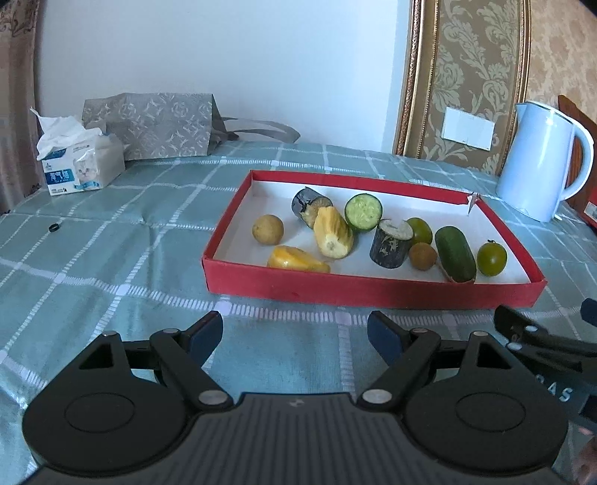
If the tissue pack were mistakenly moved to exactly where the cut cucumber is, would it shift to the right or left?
right
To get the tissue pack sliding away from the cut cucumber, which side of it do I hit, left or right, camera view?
right
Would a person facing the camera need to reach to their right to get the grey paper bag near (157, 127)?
yes
